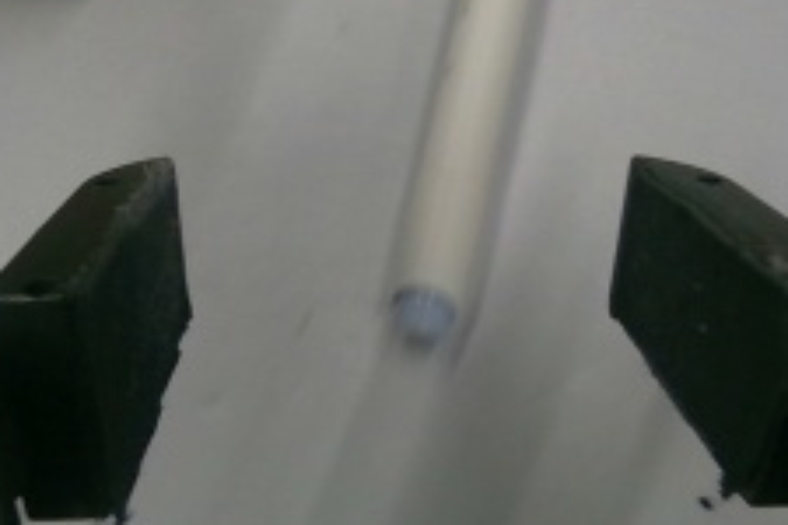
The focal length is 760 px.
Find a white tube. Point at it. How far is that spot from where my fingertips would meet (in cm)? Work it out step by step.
Where the fingertips would meet: at (394, 230), depth ≈ 10.8 cm
White tube: at (446, 229), depth ≈ 14.5 cm
Ahead = object depth - fingertip depth = 14.5 - 10.8 = 3.7 cm
Right of the fingertips ≈ 1.2 cm
Down from the fingertips ≈ -0.2 cm
Distance = sqrt(ahead^2 + right^2 + down^2) = sqrt(3.7^2 + 1.2^2 + (-0.2)^2) = 3.9 cm
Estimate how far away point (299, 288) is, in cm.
14.9
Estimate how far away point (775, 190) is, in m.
0.137
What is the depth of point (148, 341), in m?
0.092
